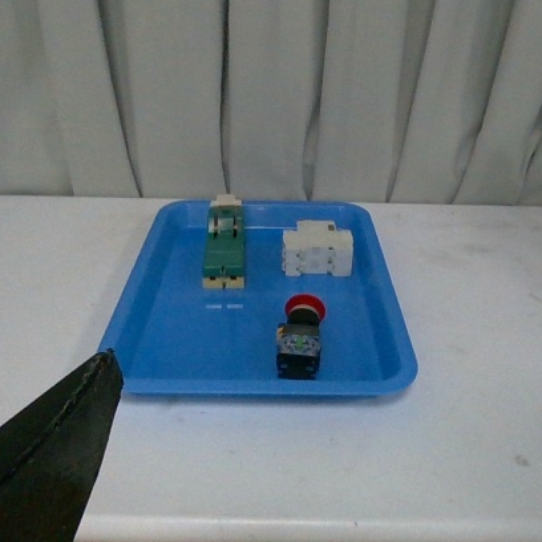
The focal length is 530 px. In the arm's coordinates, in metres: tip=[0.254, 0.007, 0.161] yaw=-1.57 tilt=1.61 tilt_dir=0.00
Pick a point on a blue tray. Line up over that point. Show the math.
Blue tray: at (186, 346)
Spot straight below the gripper: below the image
Gap right in the image ~ -0.088 m
Gap up in the image ~ 0.309 m
Image right, in the arm's axes = (cos(yaw), sin(yaw)) = (cos(-1.57), sin(-1.57)) = (0.001, -1.000)
Image up, in the arm's axes = (-sin(yaw), cos(yaw)) = (1.000, 0.001)
Move = gap right * image right + gap up * image up = -0.088 * (0.001, -1.000) + 0.309 * (1.000, 0.001) = (0.309, 0.088) m
Goal = tip + move = (0.254, 0.007) + (0.309, 0.088) = (0.563, 0.095) m
Distance to move = sqrt(0.309**2 + 0.088**2) = 0.321 m
Lined up already (within 0.02 m)? 0.321 >= 0.02, so no
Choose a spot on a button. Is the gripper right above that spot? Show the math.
Button: at (302, 336)
Spot straight below the gripper: below the image
Gap right in the image ~ 0.016 m
Gap up in the image ~ 0.285 m
Image right, in the arm's axes = (cos(yaw), sin(yaw)) = (cos(-1.57), sin(-1.57)) = (0.001, -1.000)
Image up, in the arm's axes = (-sin(yaw), cos(yaw)) = (1.000, 0.001)
Move = gap right * image right + gap up * image up = 0.016 * (0.001, -1.000) + 0.285 * (1.000, 0.001) = (0.285, -0.016) m
Goal = tip + move = (0.254, 0.007) + (0.285, -0.016) = (0.539, -0.009) m
Distance to move = sqrt(0.285**2 + (-0.016)**2) = 0.285 m
Lined up (within 0.02 m)? 0.285 >= 0.02, so no
